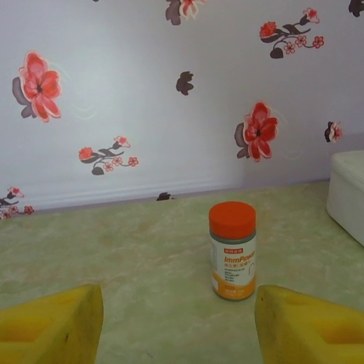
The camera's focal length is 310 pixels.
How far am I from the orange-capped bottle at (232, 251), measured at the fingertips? Looks like 247 millimetres.
